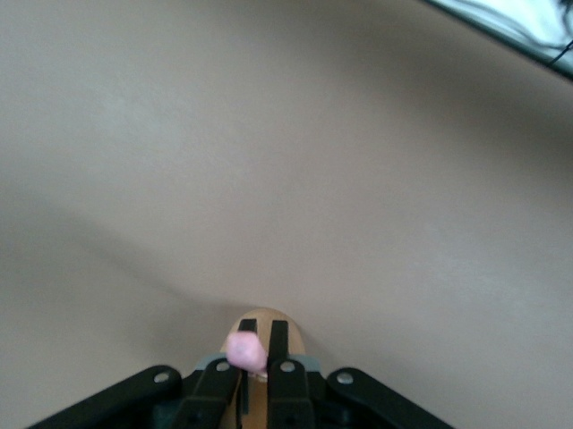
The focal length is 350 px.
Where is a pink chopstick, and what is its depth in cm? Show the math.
Pixel: (243, 350)
Edge pixels: (226, 353), (266, 353)
Size in pixels = 266 - 226 = 40 px
Real size ≈ 1.5 cm
Distance = focal length × real size / size in pixels = 350 × 1.5 / 40 = 13.1 cm
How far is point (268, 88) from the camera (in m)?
0.360
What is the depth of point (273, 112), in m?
0.360
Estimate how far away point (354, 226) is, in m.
0.363
